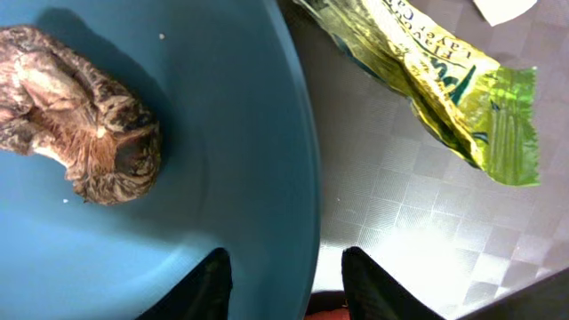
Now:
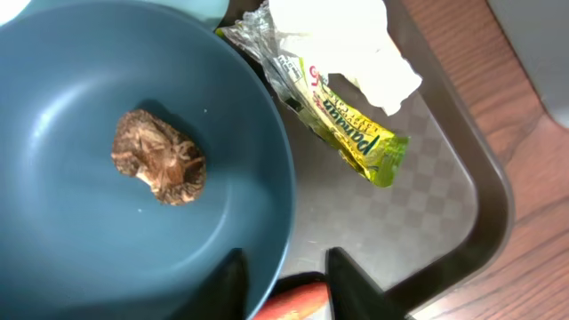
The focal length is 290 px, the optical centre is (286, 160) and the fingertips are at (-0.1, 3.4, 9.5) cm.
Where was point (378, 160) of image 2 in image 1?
[484, 118]
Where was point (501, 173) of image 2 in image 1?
out of view
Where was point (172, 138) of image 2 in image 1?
[93, 87]
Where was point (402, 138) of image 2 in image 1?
[519, 70]
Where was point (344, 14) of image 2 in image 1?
out of view
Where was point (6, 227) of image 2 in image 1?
out of view
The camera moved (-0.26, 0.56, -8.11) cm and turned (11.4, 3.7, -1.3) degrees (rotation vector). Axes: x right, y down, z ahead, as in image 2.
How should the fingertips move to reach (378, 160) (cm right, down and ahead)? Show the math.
Same point in image 1: (484, 118)
Lens distortion: small
With the camera's turn undone = (484, 118) rotated by (-11.4, -3.7, 1.3) degrees = (457, 181)
Parallax in x = 457 - 378 = 79 px
Pixels from centre = 457 - 286 = 171 px
Depth = (focal length × move right - pixels from centre × move ahead) / parallax = (290 × (-0.26) - 171 × (-8.11)) / 79 = (-75.4 - (-1386.81)) / 79 = 1311.41 / 79 = 16.6 cm
Right of the camera = (x - centre x) × depth / focal length = (378 - 286) × 16.6 / 290 = 5.3 cm
Down from the camera = (y - centre y) × depth / focal length = (160 - 160) × 16.6 / 290 = 0.0 cm
Offset = (right, down, depth) - fingertips = (5.3, 0.0, 16.6) - (-0.1, 3.4, 9.5) = (5.4, -3.4, 7.1) cm
If I closed now, would that point be between the fingertips? no
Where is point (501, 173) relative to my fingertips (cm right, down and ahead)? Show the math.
Same point in image 1: out of view, so can't triangulate
Depth by eye ≈ 18.5 cm
Right of the camera ≈ 13.9 cm
Down from the camera ≈ 0.8 cm
Offset = (right, down, depth) - fingertips = (13.9, 0.8, 18.5) - (-0.1, 3.4, 9.5) = (14.0, -2.6, 9.0) cm
If I closed now, would that point be between the fingertips? no
